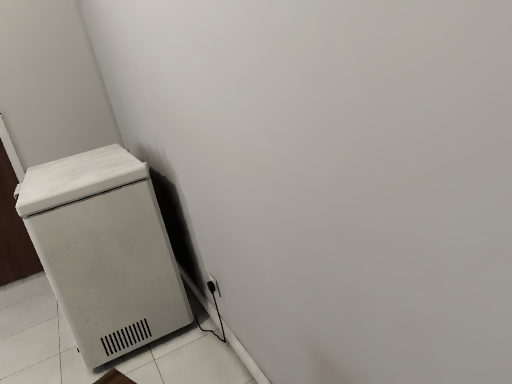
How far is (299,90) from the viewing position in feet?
2.245

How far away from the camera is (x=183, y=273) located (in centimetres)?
249.0

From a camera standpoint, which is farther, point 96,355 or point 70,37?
point 70,37

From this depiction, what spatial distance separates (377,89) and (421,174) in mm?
118

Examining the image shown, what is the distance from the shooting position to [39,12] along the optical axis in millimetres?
2757

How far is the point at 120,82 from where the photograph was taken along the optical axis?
234.1 cm

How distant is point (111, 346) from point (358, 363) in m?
1.403

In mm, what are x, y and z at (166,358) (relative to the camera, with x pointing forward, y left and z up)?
(1888, 404, -752)

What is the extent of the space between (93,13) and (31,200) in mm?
1314

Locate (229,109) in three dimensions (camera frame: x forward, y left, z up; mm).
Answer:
(991, 63, 196)

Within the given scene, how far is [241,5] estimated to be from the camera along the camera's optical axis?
0.767m

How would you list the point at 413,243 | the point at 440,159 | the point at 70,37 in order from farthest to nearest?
1. the point at 70,37
2. the point at 413,243
3. the point at 440,159

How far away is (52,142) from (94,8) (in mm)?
1075

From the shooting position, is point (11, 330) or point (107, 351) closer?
point (107, 351)

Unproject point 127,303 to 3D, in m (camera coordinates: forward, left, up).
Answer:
(1.867, 0.574, -0.498)

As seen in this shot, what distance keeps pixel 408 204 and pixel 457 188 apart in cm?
8.6

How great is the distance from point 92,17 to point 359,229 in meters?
2.411

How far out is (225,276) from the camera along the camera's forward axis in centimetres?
159.7

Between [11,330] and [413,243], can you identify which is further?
[11,330]

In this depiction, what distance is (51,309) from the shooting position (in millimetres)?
2541

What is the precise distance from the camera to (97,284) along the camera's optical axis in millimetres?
1792

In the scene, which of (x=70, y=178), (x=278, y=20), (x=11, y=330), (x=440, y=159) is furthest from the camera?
(x=11, y=330)

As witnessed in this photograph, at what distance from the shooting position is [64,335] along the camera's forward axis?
2.242 m
